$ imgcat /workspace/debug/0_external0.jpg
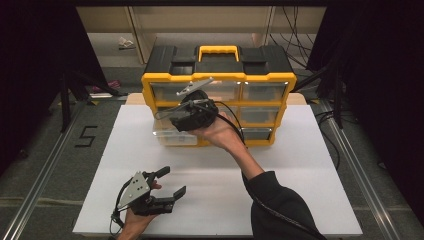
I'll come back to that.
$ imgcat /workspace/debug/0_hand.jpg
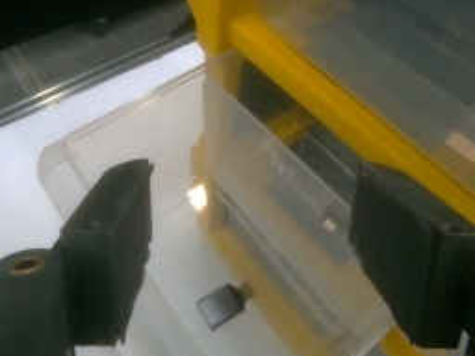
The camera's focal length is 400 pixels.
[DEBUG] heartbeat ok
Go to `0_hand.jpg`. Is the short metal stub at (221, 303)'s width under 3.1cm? Yes.
